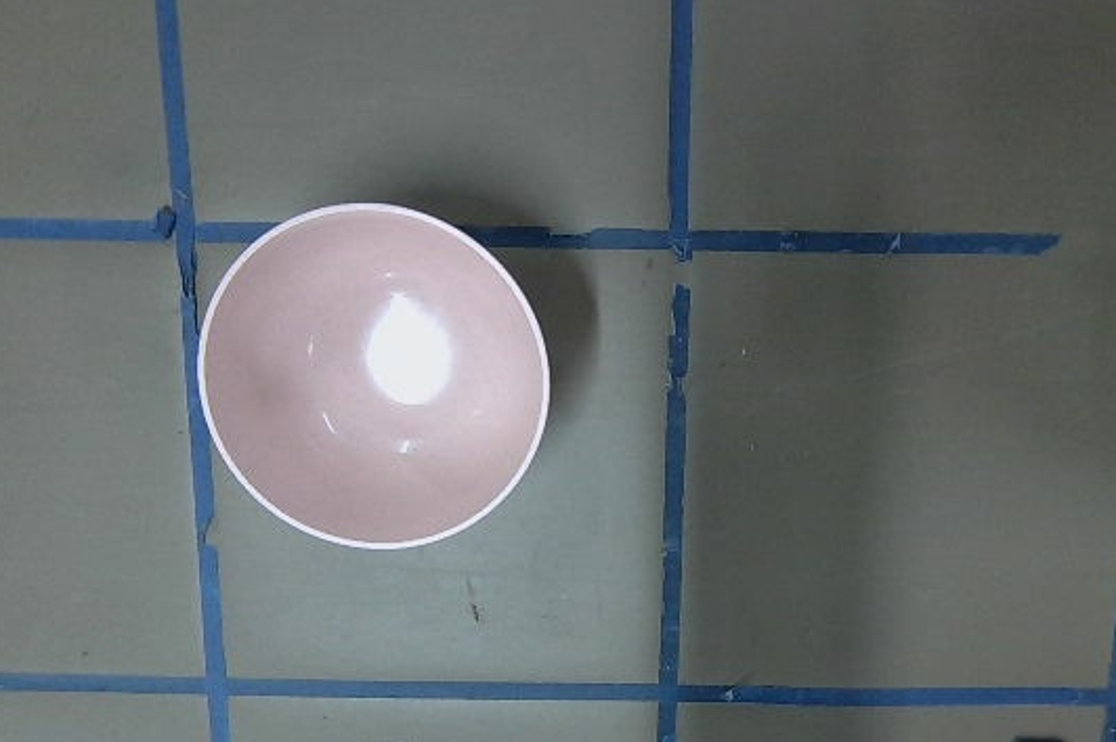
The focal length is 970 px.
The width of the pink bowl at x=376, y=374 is 15.0 cm.
